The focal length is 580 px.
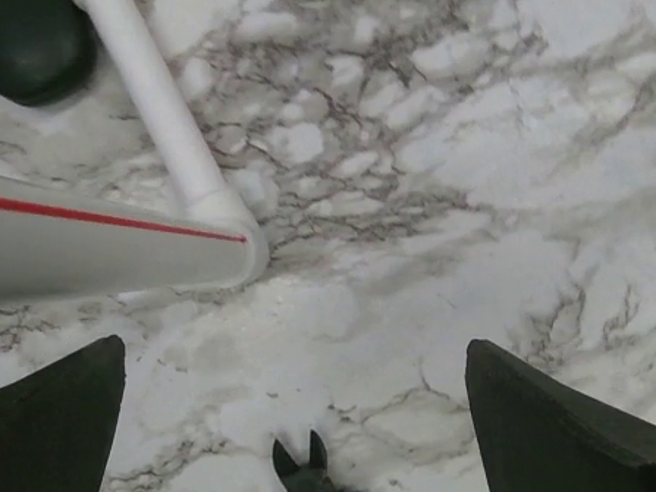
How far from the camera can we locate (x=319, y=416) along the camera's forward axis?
31.4 centimetres

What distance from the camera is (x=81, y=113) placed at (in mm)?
331

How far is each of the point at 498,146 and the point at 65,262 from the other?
24.5 cm

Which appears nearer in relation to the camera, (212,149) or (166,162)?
(166,162)

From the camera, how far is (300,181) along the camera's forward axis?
0.318 meters

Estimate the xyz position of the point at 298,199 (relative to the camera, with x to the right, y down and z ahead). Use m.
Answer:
(-0.016, -0.025, 0.318)

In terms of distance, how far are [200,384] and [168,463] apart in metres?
0.051

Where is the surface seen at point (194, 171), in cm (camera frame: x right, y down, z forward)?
(-6.8, -3.8, 29.5)

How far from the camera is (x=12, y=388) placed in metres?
0.105

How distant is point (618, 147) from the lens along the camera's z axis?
0.990 ft

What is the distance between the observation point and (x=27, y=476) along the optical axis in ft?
0.315

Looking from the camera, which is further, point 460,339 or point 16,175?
point 16,175

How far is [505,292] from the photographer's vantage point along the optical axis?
0.306 meters

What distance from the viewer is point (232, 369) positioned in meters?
0.320

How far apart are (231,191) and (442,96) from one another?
12.3cm

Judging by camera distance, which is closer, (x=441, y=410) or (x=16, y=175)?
(x=441, y=410)

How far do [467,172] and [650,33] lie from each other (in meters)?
0.116

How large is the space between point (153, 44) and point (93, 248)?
0.215 m

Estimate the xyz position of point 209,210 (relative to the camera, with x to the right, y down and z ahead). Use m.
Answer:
(-0.059, -0.017, 0.287)

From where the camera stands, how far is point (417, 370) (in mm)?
310

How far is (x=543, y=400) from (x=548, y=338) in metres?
0.220
